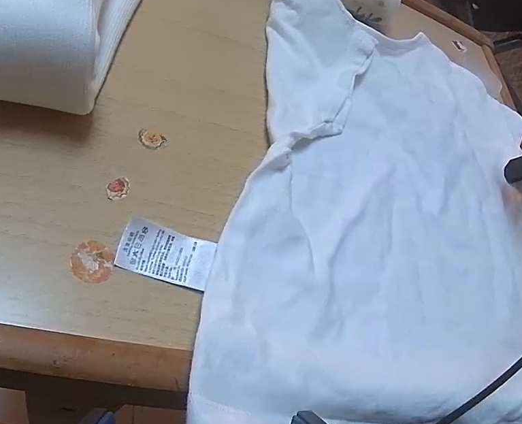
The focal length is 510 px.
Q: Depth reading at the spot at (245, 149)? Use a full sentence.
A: The depth of the spot at (245, 149) is 0.27 metres.
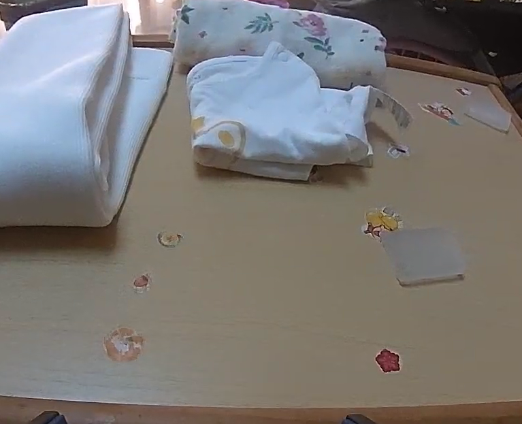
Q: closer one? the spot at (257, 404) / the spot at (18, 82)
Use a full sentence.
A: Of the two, the spot at (257, 404) and the spot at (18, 82), the one nearest the camera is the spot at (257, 404).
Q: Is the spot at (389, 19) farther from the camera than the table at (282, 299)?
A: yes
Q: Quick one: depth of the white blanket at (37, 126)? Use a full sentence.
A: The white blanket at (37, 126) appears at a camera distance of 0.25 metres.
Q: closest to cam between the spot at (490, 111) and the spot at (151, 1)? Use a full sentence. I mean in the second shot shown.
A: Of the spot at (490, 111) and the spot at (151, 1), the lower depth value goes to the spot at (490, 111).
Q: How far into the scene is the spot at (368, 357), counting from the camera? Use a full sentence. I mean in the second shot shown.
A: The estimated depth of the spot at (368, 357) from the camera is 0.25 metres.
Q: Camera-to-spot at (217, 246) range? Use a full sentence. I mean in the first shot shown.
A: The z-distance from the camera to the spot at (217, 246) is 0.23 metres.
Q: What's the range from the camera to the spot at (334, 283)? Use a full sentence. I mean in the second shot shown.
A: The camera is separated from the spot at (334, 283) by 0.28 metres.
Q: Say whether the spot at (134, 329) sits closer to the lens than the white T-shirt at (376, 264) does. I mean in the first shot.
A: yes
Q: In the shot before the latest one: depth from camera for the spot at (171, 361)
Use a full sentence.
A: The camera sees the spot at (171, 361) at a depth of 0.19 metres.
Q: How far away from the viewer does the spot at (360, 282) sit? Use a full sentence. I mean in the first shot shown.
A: The image puts the spot at (360, 282) at a depth of 0.26 metres.
